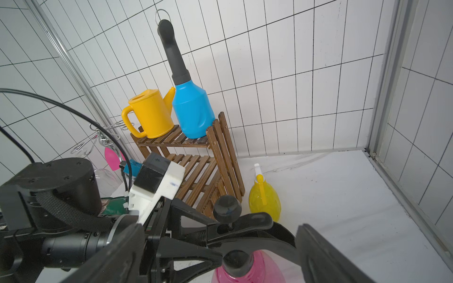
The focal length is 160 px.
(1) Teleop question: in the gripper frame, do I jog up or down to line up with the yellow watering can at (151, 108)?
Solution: down
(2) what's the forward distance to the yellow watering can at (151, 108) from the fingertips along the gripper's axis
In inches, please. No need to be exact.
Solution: approximately 15 inches
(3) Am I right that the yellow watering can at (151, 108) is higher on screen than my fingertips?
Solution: yes
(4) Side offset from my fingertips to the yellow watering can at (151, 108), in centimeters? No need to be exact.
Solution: left by 20 centimeters
